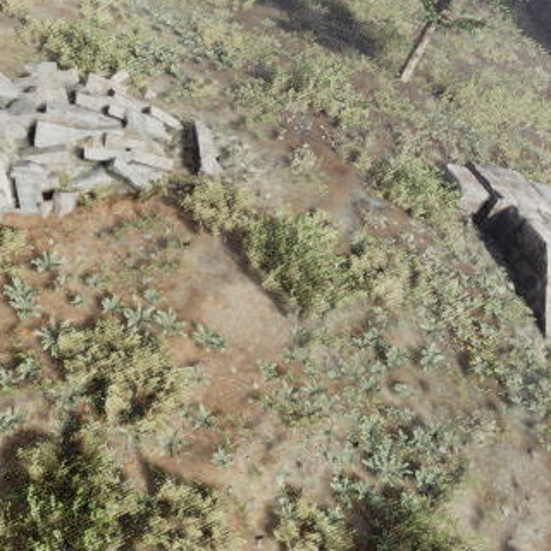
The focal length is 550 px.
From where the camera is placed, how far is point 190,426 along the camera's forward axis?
18.7ft

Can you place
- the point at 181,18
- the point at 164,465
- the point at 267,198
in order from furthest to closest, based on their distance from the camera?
the point at 181,18 > the point at 267,198 > the point at 164,465

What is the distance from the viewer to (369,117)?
453 inches

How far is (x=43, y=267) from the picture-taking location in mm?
6140

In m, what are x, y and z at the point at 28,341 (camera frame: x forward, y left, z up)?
(5.61, 2.65, -0.71)

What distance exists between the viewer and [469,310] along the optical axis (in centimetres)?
862

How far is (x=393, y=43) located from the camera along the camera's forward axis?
46.4 ft

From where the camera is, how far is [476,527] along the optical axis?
649cm

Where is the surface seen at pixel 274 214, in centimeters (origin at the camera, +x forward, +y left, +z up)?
(793, 6, 88)

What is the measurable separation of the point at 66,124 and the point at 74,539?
5422 mm

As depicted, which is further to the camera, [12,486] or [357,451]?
[357,451]

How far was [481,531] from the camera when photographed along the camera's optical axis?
6483mm

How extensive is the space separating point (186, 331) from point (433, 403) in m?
3.31

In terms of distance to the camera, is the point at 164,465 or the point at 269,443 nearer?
the point at 164,465

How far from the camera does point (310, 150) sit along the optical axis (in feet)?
32.0

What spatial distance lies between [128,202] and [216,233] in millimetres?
1320

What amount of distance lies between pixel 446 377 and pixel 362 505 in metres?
2.37

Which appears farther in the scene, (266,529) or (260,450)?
(260,450)

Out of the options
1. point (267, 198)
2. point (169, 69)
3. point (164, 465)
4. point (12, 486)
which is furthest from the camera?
point (169, 69)

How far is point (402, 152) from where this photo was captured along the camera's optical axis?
425 inches

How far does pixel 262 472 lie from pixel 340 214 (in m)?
4.56

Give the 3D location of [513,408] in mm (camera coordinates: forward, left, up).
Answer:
(8002, -3170, -1805)

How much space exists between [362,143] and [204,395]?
6.40m
